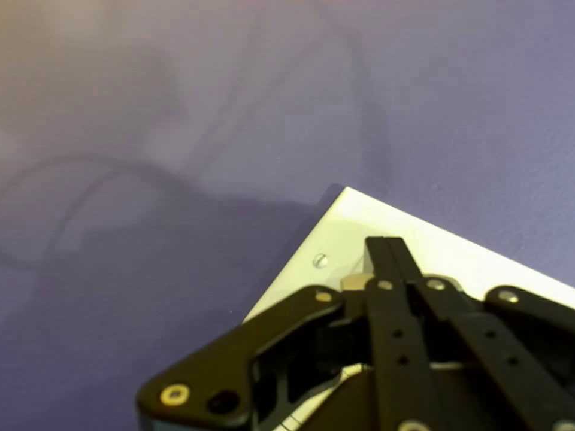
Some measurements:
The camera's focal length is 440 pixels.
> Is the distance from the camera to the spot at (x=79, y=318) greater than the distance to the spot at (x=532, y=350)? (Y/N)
Y
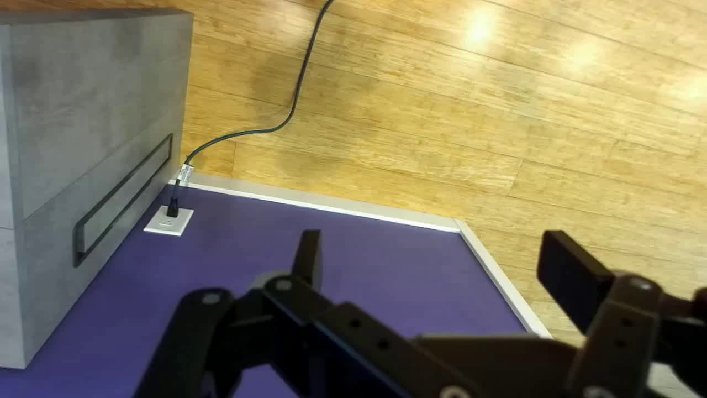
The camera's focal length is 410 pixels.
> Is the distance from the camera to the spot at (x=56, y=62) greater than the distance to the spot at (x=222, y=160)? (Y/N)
N
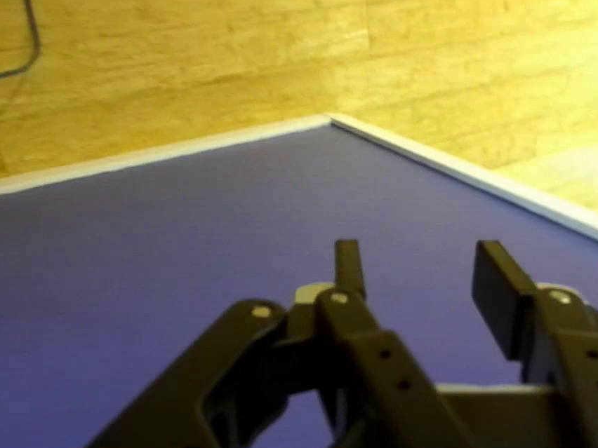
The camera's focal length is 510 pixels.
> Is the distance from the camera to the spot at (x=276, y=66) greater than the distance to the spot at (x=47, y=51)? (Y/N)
Y
